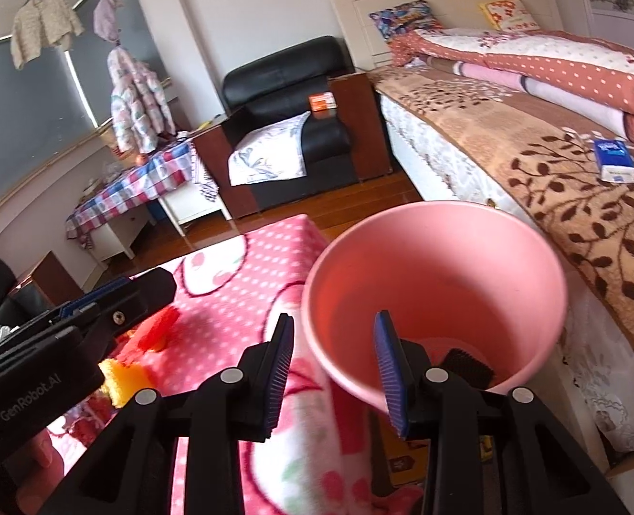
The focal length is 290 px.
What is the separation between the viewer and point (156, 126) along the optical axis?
156.0 centimetres

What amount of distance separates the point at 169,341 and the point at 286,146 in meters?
1.172

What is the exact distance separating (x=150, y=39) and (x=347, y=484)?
2456 mm

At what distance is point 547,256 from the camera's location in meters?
0.192

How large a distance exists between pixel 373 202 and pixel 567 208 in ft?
3.578

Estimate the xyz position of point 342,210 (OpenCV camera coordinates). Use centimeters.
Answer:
(11.8, -21.8, 135.7)

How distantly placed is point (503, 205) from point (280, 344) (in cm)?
46.6

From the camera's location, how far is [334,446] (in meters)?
0.196

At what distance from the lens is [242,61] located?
1.651m

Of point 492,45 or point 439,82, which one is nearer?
point 492,45

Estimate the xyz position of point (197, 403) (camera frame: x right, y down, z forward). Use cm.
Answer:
(-3.2, 3.8, 6.6)

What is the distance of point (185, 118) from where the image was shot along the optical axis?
1810 mm

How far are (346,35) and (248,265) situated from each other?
1.753 meters

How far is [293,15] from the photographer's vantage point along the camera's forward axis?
1451 mm

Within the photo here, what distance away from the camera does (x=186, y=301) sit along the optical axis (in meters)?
0.373

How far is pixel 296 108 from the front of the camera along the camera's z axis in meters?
1.563

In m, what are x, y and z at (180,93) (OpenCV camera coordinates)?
(-0.987, -1.141, 1.690)

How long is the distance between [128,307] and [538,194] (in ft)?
1.403

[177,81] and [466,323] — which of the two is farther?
[177,81]

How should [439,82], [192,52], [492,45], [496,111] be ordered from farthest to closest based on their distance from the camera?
[192,52], [439,82], [492,45], [496,111]

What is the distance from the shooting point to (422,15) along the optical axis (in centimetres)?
122.3

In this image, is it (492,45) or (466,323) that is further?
(492,45)

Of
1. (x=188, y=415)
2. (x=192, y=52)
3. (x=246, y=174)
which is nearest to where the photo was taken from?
(x=188, y=415)
